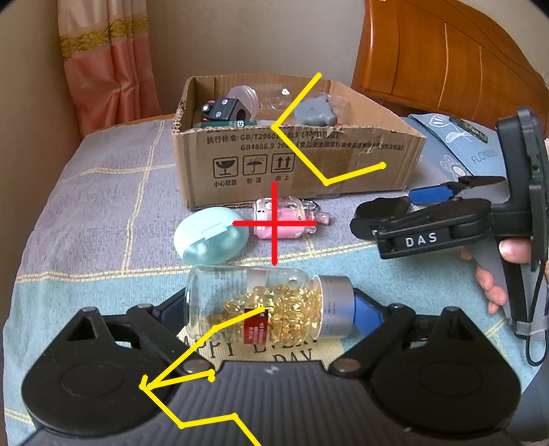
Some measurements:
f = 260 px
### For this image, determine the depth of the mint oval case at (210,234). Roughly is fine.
Roughly 0.18 m from the viewpoint.

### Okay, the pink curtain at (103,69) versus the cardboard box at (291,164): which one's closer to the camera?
The cardboard box, by the look of it.

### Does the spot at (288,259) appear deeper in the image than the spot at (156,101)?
no

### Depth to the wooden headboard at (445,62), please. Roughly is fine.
The depth is 0.66 m.

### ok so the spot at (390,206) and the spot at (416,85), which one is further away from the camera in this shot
The spot at (416,85) is more distant.

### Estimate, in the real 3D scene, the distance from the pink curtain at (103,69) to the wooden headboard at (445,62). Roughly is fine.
They're about 1.14 m apart.

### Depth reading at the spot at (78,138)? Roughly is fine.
It's about 0.55 m away.

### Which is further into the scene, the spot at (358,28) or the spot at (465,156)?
I'd go with the spot at (358,28).

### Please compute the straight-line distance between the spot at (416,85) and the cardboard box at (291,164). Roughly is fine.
My estimate is 0.86 m.

